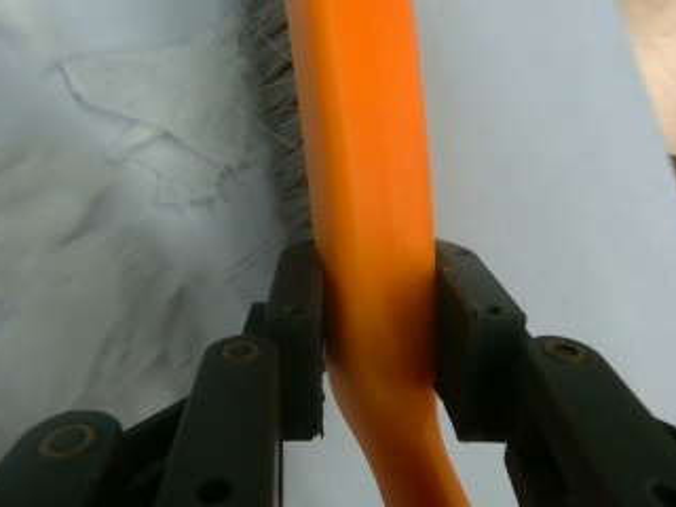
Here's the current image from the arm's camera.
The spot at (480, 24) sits 0.173 meters from the camera.
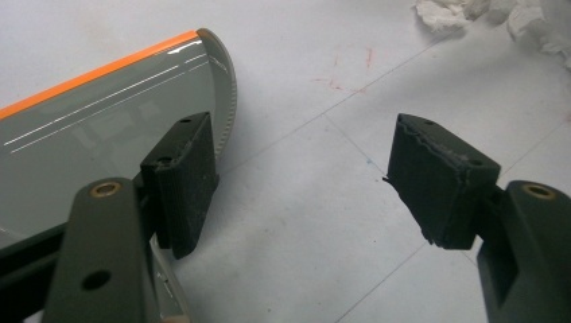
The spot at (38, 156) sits 0.175 meters from the camera.
